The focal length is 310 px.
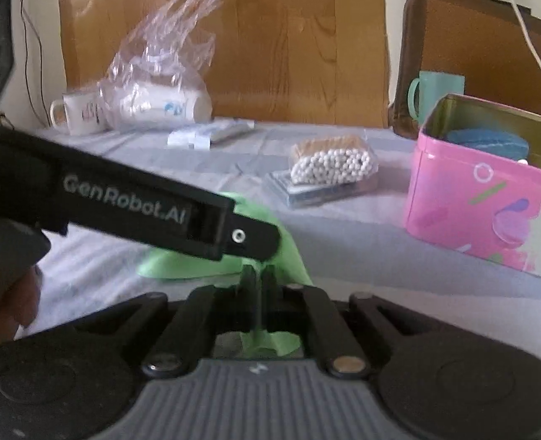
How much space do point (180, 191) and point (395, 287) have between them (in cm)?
14.5

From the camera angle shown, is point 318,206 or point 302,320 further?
point 318,206

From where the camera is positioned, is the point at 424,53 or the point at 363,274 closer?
the point at 363,274

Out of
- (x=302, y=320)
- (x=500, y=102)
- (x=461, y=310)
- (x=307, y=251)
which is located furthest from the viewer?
(x=500, y=102)

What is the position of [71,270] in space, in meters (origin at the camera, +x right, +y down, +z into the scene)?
(-0.138, 0.038, 0.186)

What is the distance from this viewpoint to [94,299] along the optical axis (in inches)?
6.52

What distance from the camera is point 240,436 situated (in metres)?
0.04

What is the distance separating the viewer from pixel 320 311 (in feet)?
0.27

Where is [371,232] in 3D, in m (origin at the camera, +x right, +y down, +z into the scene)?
(0.073, 0.010, 0.219)

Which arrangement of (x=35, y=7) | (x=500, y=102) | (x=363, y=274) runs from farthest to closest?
(x=35, y=7)
(x=500, y=102)
(x=363, y=274)

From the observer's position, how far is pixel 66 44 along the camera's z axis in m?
0.60

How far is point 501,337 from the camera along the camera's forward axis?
0.13 metres

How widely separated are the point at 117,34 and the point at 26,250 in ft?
2.24

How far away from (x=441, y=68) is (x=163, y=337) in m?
0.58

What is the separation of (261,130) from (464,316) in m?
0.39

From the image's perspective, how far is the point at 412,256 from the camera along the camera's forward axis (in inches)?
7.63

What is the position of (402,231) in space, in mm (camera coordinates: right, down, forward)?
(98, 10, 219)

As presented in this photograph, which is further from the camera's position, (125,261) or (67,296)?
(125,261)

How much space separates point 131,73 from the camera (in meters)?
0.46

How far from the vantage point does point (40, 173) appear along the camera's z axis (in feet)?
0.20

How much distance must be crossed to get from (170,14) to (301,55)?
0.26 meters

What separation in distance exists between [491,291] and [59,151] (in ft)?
0.73

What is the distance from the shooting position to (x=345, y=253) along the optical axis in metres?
0.20
